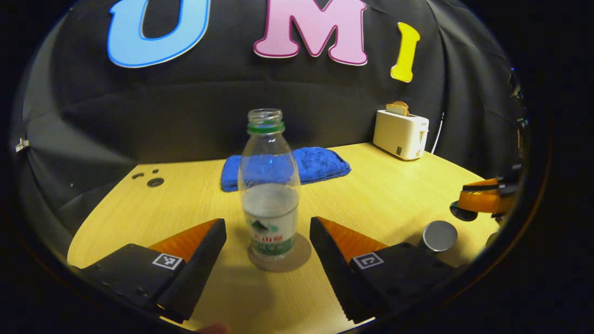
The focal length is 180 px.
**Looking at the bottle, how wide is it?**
approximately 56 mm

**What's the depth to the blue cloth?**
approximately 451 mm

